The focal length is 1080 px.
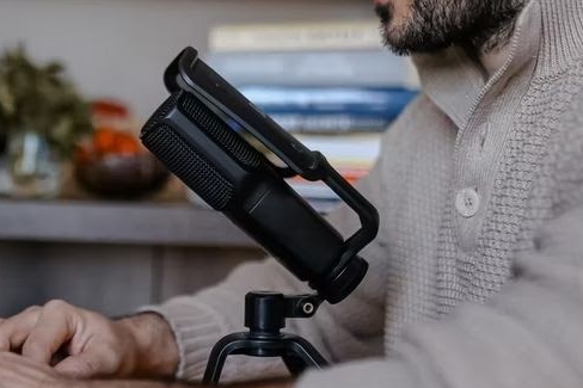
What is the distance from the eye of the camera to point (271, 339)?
0.85 m

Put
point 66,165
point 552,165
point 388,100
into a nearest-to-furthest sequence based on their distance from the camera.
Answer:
point 552,165 < point 388,100 < point 66,165

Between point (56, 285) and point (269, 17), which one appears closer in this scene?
point (56, 285)

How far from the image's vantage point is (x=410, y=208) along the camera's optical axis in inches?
46.2

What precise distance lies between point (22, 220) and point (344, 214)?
0.65 m

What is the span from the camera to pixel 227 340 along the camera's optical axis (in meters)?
0.86

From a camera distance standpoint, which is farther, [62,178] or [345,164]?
[62,178]

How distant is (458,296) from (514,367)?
382 mm

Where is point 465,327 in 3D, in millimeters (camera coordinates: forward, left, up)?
(669, -104, -81)

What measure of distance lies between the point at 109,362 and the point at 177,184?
1.55 m

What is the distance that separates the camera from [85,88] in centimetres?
348

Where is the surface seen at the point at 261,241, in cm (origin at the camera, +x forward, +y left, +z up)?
(91, 3, -4)

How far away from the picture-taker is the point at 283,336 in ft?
2.84

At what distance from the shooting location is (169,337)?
43.5 inches

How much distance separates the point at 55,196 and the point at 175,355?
80cm

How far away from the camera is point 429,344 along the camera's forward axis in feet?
2.17

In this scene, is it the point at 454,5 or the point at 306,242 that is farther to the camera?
the point at 454,5

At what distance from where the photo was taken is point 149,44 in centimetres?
350

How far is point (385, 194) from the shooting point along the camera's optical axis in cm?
130

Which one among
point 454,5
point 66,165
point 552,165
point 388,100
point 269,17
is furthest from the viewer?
point 269,17

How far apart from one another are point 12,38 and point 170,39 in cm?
51

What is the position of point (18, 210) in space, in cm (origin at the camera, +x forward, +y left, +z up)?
(172, 44, -3)

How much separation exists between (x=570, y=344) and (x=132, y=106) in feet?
9.67
